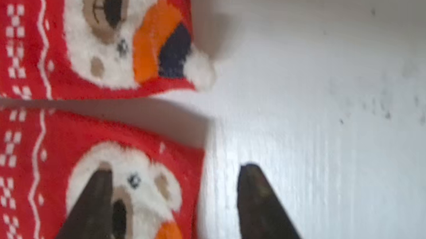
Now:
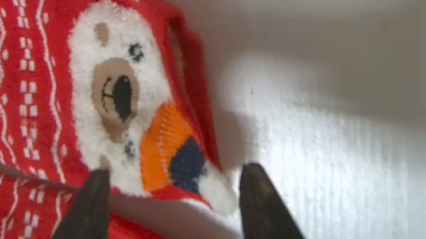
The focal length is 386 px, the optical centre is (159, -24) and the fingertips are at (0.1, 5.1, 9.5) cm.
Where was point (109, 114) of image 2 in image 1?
[100, 24]
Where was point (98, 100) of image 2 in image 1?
[89, 13]
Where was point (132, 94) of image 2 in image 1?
[122, 4]
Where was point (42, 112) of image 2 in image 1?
[29, 32]
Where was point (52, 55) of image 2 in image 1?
out of view
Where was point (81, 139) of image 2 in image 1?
[71, 49]
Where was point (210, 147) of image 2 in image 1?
[194, 33]
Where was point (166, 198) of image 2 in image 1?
[152, 90]
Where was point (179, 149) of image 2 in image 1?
[168, 38]
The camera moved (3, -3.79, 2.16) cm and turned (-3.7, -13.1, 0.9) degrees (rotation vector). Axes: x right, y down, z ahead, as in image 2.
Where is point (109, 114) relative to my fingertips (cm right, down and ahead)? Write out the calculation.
Same point in image 1: (100, 24)
Lens distortion: small
Corrected for the turn = (100, 24) rotated by (3.7, 13.1, -0.9) degrees = (189, -1)
Disparity in y = -1 − 114 = -115 px
Pixels from centre = -1 − (-24) = 23 px
Depth = (focal length × move down − pixels from centre × move ahead) / disparity = (386 × (-3.79) − 23 × 2.16) / (-115) = (-1462.94 − 49.68) / (-115) = -1512.62 / (-115) = 13.2 cm
Right of the camera ≈ -1.7 cm
Down from the camera ≈ 4.4 cm
Offset = (right, down, depth) − fingertips = (-1.7, 4.4, 13.2) − (0.1, 5.1, 9.5) = (-1.8, -0.7, 3.7) cm
Between the fingers? no
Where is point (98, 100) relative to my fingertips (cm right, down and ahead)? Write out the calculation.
Same point in image 1: (89, 13)
Lens distortion: small
Corrected for the turn = (89, 13) rotated by (3.7, 13.1, -0.9) degrees = (179, -12)
Disparity in y = -12 − 100 = -112 px
Pixels from centre = -12 − (-24) = 12 px
Depth = (focal length × move down − pixels from centre × move ahead) / disparity = (386 × (-3.79) − 12 × 2.16) / (-112) = (-1462.94 − 25.92) / (-112) = -1488.86 / (-112) = 13.3 cm
Right of the camera ≈ -2.1 cm
Down from the camera ≈ 4.0 cm
Offset = (right, down, depth) − fingertips = (-2.1, 4.0, 13.3) − (0.1, 5.1, 9.5) = (-2.2, -1.1, 3.8) cm
Between the fingers? no
